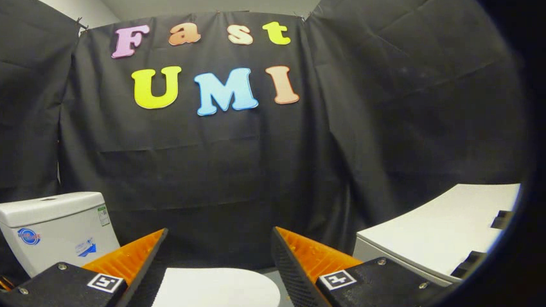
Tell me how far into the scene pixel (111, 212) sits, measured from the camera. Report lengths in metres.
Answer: 0.858 metres.
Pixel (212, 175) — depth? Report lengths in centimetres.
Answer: 109.2 centimetres.
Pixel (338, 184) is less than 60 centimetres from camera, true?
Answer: No.
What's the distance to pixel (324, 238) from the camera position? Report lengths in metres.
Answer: 1.173 metres.
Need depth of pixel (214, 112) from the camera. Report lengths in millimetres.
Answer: 1167 millimetres.
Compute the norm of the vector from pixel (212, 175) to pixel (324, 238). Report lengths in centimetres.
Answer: 80.4 centimetres.
